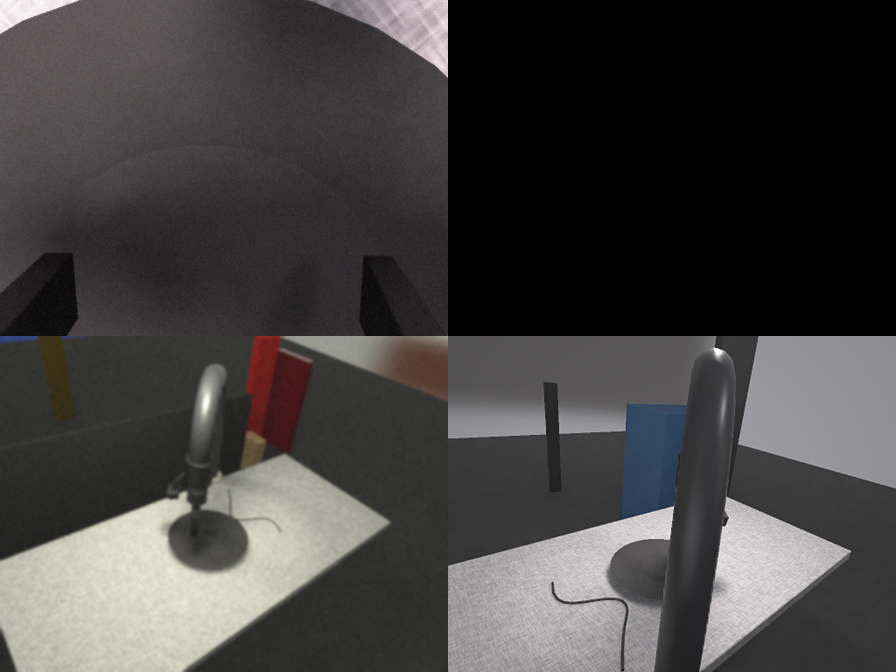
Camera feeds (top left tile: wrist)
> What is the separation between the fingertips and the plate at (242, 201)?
4.7 cm away.
